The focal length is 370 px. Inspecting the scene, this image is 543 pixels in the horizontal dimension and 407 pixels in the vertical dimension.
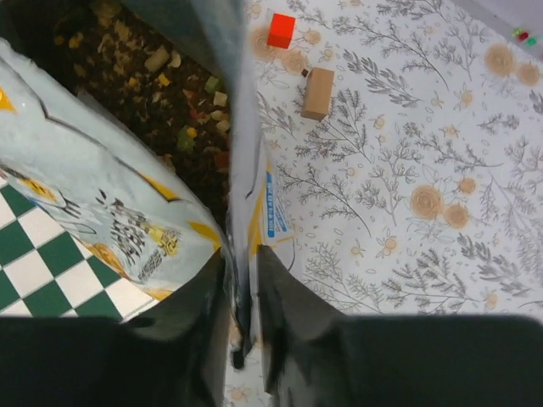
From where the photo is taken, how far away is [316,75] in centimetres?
40.5

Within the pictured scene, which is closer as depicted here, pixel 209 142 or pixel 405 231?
pixel 209 142

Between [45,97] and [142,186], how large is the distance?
0.043 meters

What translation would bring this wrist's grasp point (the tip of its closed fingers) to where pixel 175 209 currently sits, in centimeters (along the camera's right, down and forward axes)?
(-2.4, -1.8, -1.5)

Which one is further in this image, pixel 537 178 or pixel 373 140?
pixel 537 178

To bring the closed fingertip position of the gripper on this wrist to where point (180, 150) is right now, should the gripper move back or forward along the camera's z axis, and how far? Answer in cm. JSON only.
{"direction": "forward", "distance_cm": 25.0}

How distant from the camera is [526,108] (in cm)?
47.0

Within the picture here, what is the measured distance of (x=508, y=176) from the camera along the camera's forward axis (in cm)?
45.9

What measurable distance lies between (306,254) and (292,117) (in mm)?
156

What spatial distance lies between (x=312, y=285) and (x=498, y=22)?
405mm

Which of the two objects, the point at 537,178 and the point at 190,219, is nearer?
the point at 190,219

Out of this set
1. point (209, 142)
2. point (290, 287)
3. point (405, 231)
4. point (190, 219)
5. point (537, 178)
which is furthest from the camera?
point (537, 178)

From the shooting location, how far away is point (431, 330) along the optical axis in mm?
34

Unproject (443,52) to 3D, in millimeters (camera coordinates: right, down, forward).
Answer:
(207, -184, 459)

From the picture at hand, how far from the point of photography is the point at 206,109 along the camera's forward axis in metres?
0.407

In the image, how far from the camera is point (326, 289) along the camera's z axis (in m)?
0.413

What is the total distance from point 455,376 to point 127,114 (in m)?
0.413

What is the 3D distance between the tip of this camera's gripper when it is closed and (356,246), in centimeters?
29.5

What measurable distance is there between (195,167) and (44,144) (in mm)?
281

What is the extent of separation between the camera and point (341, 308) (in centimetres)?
41.4

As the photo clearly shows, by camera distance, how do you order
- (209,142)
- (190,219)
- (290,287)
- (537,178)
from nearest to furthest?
(290,287)
(190,219)
(209,142)
(537,178)

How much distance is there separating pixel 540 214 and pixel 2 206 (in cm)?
61.3

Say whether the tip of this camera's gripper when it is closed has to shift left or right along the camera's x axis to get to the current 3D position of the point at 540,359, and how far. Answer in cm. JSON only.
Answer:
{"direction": "right", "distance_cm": 3.4}

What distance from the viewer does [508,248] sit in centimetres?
45.2

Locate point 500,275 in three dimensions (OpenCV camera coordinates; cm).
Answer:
(26.8, 8.5, 44.7)

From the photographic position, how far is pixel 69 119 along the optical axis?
4.62 inches

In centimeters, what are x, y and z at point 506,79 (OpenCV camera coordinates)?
(28.7, -15.3, 46.9)
